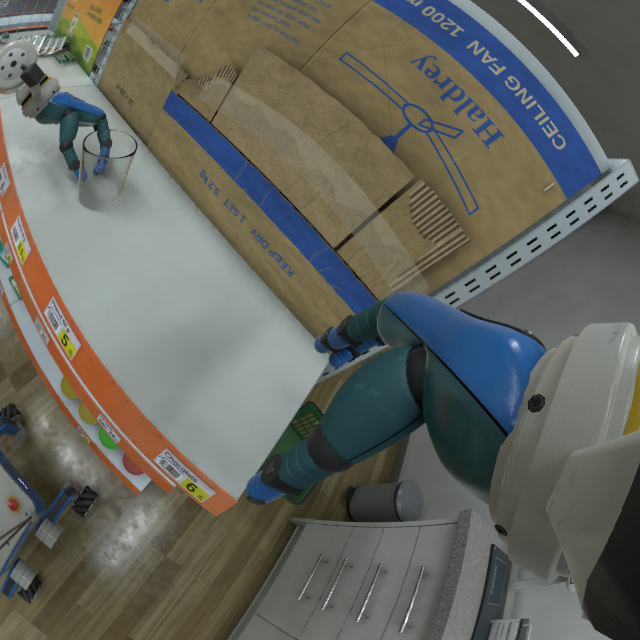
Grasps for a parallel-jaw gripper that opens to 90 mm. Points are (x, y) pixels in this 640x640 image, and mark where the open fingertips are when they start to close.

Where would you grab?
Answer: [[72, 168], [132, 176]]

